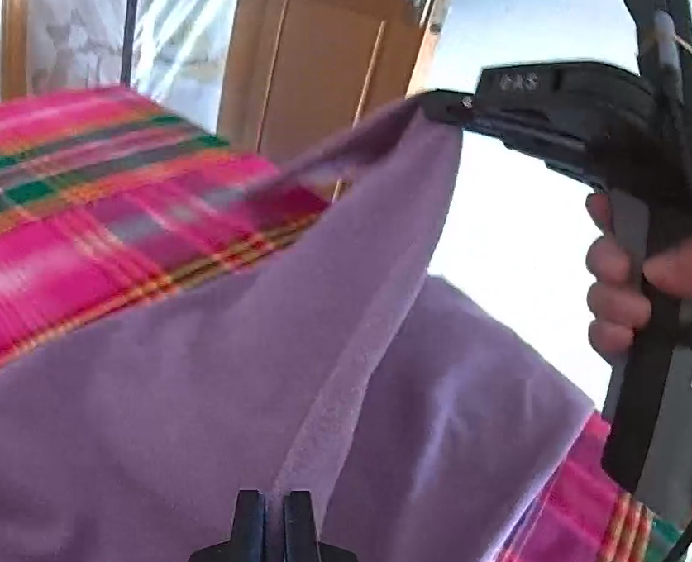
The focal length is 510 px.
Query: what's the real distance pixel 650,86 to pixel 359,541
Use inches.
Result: Roughly 7.8 inches.
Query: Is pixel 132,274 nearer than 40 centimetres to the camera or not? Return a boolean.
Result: True
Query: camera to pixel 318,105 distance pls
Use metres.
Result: 1.348 metres or so.
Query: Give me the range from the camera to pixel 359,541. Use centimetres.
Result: Its depth is about 17.9 centimetres.
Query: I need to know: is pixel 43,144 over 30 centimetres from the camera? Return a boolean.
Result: True
